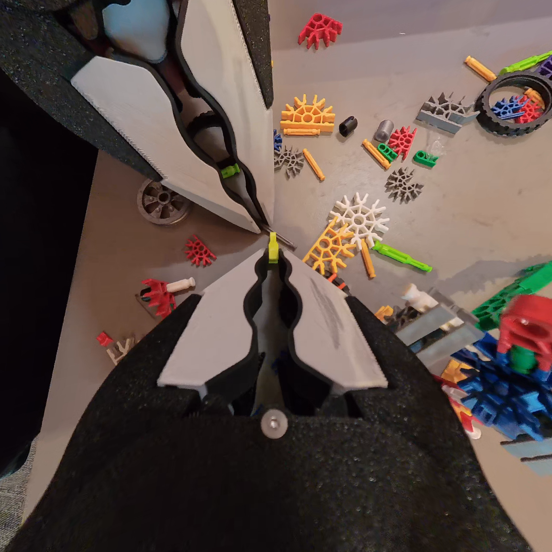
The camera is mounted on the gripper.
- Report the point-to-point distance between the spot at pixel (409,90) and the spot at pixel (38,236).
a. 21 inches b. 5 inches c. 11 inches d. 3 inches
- c
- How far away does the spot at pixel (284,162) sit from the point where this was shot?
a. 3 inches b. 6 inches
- b
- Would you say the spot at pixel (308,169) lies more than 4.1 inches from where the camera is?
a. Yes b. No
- a
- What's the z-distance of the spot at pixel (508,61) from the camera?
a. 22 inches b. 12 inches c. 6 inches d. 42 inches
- c
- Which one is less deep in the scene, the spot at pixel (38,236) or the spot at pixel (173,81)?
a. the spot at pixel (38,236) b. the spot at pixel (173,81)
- b
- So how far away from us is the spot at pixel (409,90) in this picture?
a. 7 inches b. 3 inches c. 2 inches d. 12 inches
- a
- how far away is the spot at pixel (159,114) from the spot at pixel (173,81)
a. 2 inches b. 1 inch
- a
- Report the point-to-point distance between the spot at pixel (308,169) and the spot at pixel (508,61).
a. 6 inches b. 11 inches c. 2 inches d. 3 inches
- a
